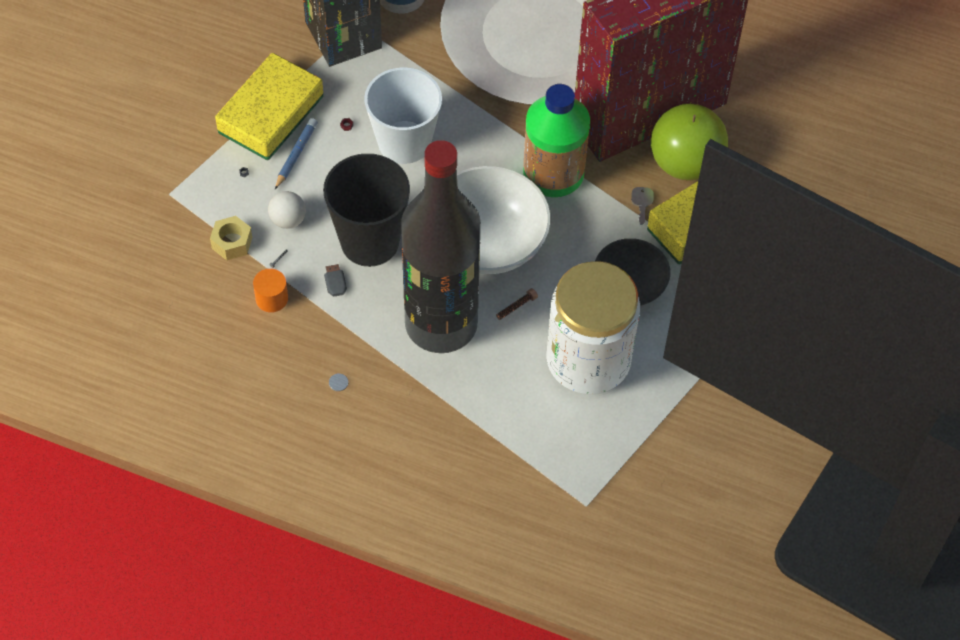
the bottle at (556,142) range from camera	201 centimetres
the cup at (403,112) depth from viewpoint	212 centimetres
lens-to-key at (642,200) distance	209 centimetres
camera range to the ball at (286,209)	203 centimetres
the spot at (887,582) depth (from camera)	186 centimetres
